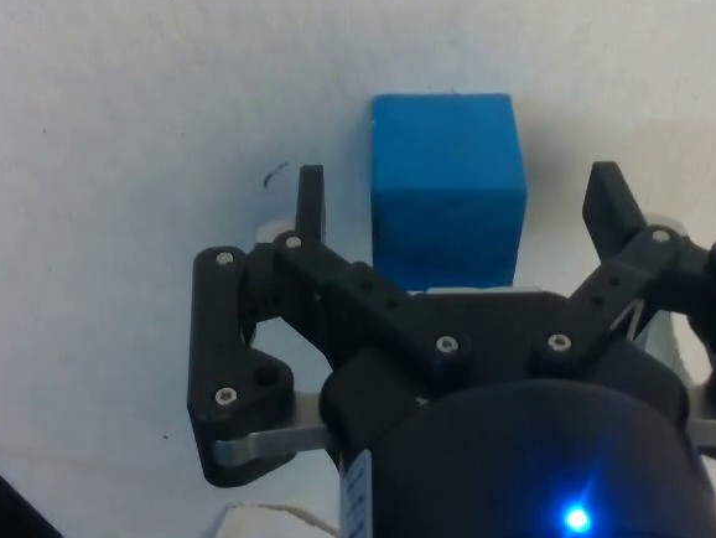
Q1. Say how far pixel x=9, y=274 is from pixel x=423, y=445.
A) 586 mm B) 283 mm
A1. B

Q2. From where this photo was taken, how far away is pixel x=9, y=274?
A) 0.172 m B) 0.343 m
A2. B

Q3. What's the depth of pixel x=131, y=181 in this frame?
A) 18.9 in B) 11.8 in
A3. B

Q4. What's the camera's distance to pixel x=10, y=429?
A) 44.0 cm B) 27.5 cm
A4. A

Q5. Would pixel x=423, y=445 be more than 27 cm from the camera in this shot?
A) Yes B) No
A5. B

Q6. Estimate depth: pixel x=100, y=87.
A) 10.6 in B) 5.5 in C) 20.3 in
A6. A

